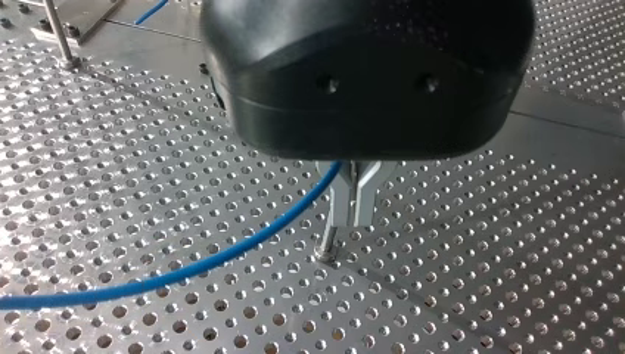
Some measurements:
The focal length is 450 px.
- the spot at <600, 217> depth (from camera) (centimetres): 39.0
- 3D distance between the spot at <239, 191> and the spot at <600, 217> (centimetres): 31.1
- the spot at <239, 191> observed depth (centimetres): 36.3
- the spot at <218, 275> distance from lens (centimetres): 31.2
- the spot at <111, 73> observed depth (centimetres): 43.7
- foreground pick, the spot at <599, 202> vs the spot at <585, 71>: spot at <599, 202>
